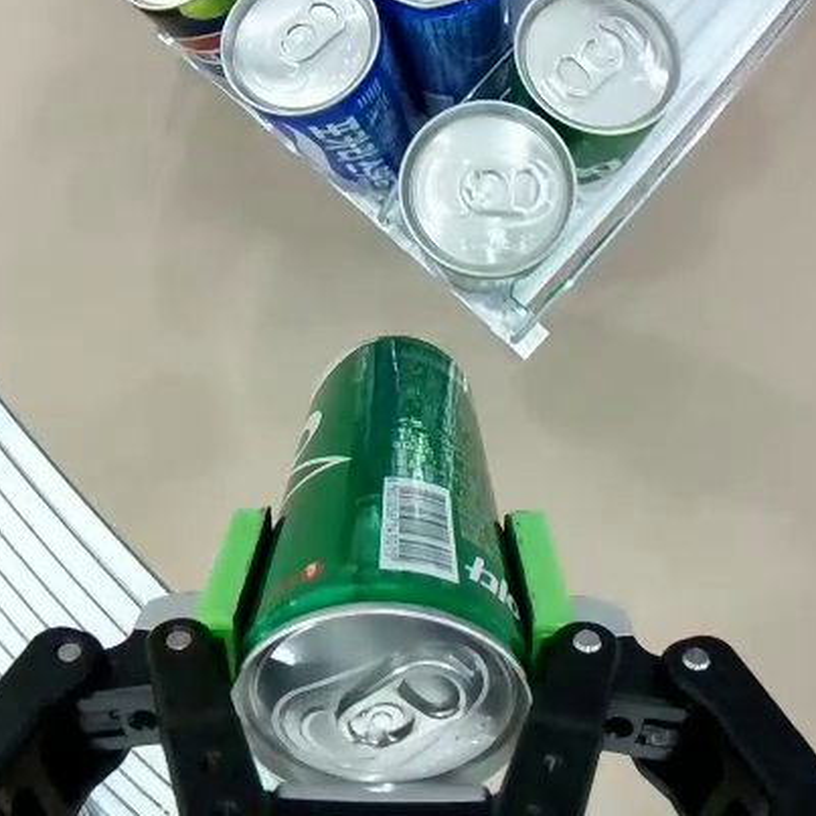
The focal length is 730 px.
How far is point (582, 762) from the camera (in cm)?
7.7
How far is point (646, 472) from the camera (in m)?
0.335
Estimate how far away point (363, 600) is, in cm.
9.6
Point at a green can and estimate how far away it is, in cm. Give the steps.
Position in the image: (393, 515)
Edges: (267, 568), (504, 553)
Size in the image = √((504 − 267)² + (568 − 553)²) = 237 px
Real size ≈ 4.0 cm
Distance = focal length × real size / size in the image = 730 × 4.0 / 237 = 12.3 cm
